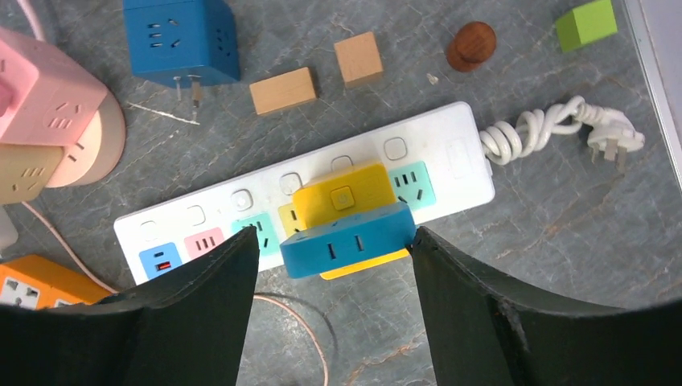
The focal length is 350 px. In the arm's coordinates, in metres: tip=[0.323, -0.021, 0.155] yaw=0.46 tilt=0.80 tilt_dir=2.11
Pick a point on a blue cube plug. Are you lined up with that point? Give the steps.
Blue cube plug: pixel (181, 31)
Where the gripper would land if lowered vertically: (336, 231)
Offset right in the image: about -0.112 m
Offset up in the image: about 0.118 m
Image right, in the arm's axes = (cos(yaw), sin(yaw)) = (cos(0.46), sin(0.46)) = (0.896, 0.444)
Image up, in the arm's axes = (-sin(yaw), cos(yaw)) = (-0.444, 0.896)
Move = offset right * image right + offset up * image up = -0.112 * (0.896, 0.444) + 0.118 * (-0.444, 0.896) = (-0.153, 0.056) m
New position = tip + move = (0.323, -0.021) + (-0.153, 0.056) = (0.170, 0.035) m
Distance to move = sqrt((-0.153)^2 + 0.056^2) = 0.163 m
Lined up (within 0.02 m)? 0.163 >= 0.02, so no
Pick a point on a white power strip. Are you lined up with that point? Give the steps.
White power strip: pixel (434, 138)
Where the gripper would land if lowered vertically: (336, 231)
Offset right in the image: about 0.062 m
Offset up in the image: about 0.048 m
Image right, in the arm's axes = (cos(yaw), sin(yaw)) = (cos(0.46), sin(0.46)) = (0.896, 0.444)
Image up, in the arm's axes = (-sin(yaw), cos(yaw)) = (-0.444, 0.896)
Move = offset right * image right + offset up * image up = 0.062 * (0.896, 0.444) + 0.048 * (-0.444, 0.896) = (0.034, 0.071) m
New position = tip + move = (0.323, -0.021) + (0.034, 0.071) = (0.357, 0.050) m
Distance to move = sqrt(0.034^2 + 0.071^2) = 0.079 m
Lined up (within 0.02 m)? 0.079 >= 0.02, so no
